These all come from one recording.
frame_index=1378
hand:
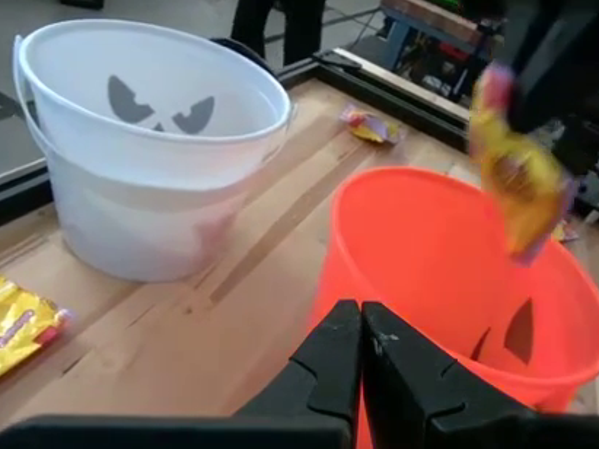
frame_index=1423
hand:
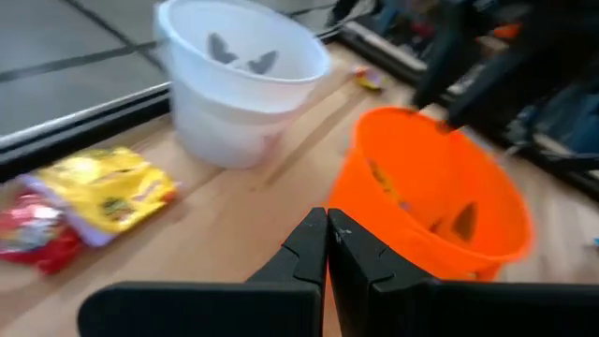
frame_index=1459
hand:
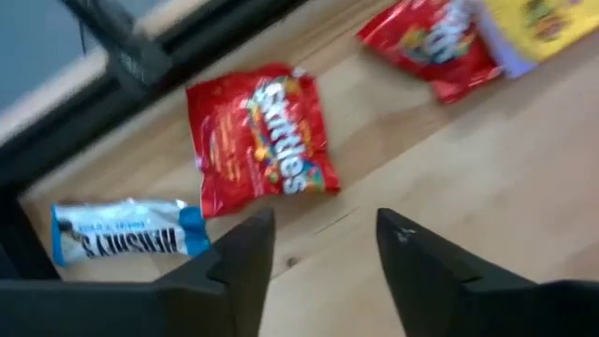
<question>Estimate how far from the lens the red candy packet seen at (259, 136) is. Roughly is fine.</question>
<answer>Around 152 mm.</answer>
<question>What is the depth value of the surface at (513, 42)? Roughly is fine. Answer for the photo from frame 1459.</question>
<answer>Around 140 mm.</answer>
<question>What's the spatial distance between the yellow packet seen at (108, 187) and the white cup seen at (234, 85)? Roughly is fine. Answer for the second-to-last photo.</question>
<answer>Around 126 mm.</answer>
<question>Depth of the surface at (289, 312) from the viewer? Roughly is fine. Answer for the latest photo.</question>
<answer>Around 159 mm.</answer>
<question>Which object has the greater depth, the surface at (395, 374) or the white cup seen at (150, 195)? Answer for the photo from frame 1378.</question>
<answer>The white cup seen at (150, 195).</answer>
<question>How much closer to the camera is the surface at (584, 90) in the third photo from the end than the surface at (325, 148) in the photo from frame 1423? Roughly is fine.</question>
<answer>192 mm.</answer>
